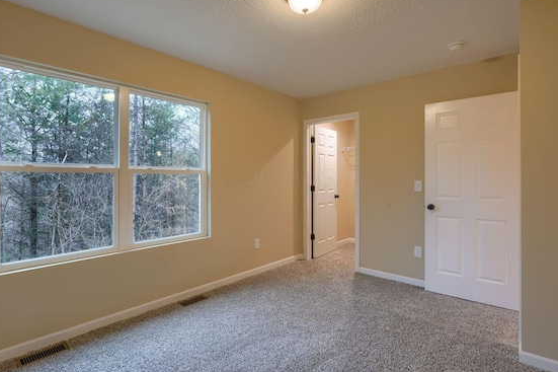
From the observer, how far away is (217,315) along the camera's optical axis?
2.65 meters

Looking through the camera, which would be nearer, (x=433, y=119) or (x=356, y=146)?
(x=433, y=119)

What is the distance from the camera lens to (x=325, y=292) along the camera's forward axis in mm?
3236

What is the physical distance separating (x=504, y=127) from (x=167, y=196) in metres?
3.32

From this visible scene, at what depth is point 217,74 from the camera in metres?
3.30

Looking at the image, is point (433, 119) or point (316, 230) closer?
point (433, 119)

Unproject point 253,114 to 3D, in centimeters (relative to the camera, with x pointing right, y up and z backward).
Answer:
(-33, 92, -375)

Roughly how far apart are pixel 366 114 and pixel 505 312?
249 centimetres

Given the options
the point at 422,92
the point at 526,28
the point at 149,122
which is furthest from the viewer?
the point at 422,92

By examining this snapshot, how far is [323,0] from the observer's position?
1.98 meters

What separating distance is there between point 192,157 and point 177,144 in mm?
222

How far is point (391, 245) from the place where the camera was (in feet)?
12.1

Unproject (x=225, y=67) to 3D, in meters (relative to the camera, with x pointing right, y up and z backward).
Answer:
(-0.59, 1.29, -3.17)

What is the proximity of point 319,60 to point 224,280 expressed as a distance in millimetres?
2603

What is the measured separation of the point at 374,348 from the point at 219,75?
3.00m

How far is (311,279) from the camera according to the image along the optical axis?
3.65 meters

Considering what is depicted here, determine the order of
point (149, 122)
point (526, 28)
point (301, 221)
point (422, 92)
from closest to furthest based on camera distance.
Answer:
point (526, 28) → point (149, 122) → point (422, 92) → point (301, 221)

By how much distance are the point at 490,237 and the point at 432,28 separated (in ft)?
6.61

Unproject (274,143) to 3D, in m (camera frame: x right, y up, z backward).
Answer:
(-0.06, 0.59, -4.08)

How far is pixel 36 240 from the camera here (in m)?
2.17

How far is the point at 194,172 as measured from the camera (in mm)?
3182

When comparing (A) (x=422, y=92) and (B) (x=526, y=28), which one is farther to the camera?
(A) (x=422, y=92)

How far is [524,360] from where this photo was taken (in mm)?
2040
